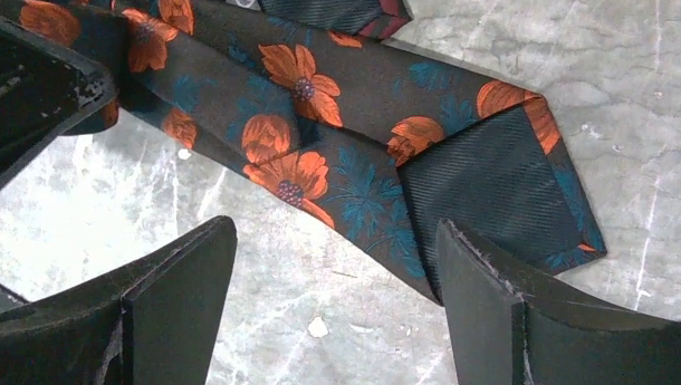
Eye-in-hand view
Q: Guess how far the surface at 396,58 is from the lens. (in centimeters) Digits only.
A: 17.0
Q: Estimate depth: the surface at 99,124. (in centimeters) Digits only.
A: 22.5
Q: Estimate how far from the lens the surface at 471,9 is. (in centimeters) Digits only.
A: 16.1
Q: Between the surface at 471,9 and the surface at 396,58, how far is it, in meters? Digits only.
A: 0.030
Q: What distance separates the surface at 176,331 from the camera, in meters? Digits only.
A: 0.105
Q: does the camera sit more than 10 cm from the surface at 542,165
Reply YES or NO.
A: YES
